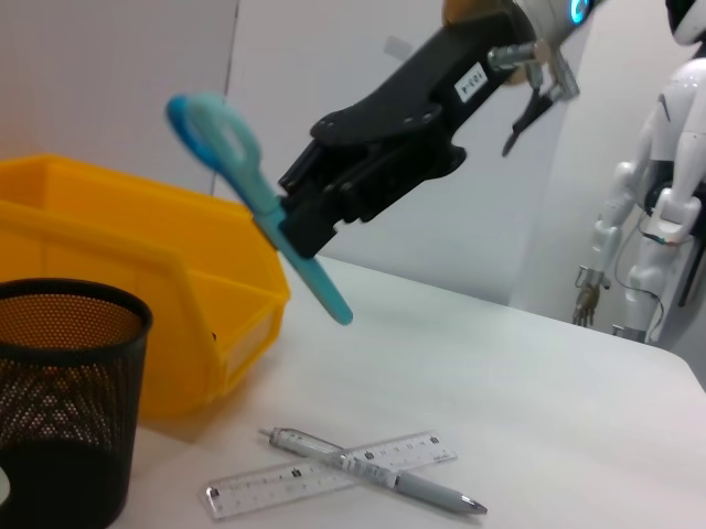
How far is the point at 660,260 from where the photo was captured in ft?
5.64

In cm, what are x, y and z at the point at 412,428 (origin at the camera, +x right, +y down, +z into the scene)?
(4.9, 11.7, 49.0)

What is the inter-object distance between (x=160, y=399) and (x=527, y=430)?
0.28 meters

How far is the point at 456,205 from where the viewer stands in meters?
0.81

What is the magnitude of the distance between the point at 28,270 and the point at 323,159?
198 mm

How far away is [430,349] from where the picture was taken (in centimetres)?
63.2

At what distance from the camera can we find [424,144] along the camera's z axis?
0.35 metres

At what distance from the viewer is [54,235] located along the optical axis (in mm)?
401

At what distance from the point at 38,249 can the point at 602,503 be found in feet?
1.29

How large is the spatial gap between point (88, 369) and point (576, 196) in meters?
2.20

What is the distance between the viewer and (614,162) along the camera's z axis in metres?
2.22

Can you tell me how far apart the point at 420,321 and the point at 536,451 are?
0.749 ft

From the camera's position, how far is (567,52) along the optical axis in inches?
29.30

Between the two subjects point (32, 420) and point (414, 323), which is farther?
point (414, 323)

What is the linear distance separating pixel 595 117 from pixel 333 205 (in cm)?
208.6

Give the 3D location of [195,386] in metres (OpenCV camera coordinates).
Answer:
(-0.090, 0.072, 0.408)

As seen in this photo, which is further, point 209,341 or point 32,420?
point 209,341

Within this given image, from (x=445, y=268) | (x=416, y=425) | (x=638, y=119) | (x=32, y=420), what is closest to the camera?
(x=32, y=420)

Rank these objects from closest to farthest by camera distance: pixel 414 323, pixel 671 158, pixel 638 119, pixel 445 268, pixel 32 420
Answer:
pixel 32 420
pixel 414 323
pixel 445 268
pixel 671 158
pixel 638 119

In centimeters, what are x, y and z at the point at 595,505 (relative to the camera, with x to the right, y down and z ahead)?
(16.3, 15.6, 44.4)

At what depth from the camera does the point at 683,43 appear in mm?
1880

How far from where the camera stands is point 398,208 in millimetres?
820
